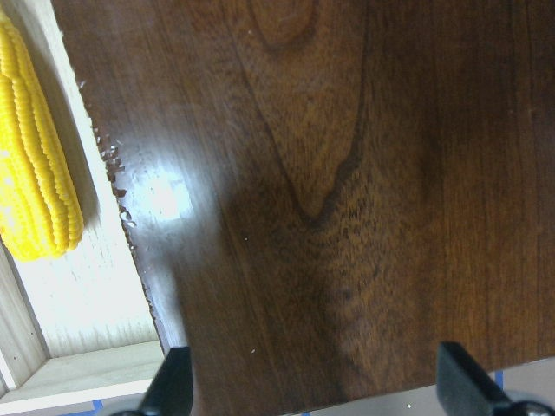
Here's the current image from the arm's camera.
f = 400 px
[request] does the gripper need to shift right to line up with the corn
[reply] no
[request] How far ahead of the fingertips, in the direction they point, is the corn? No need to be exact. Write numbers in words.
[reply] ninety-nine millimetres
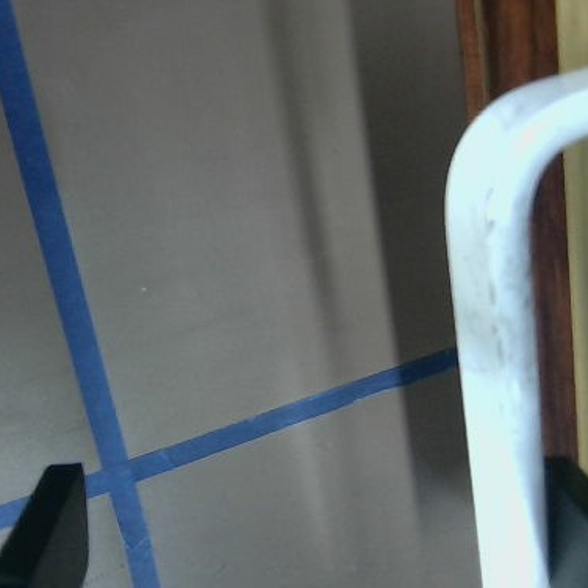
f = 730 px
[request] does the gripper need to shift right to line up with the white handle
[reply] yes
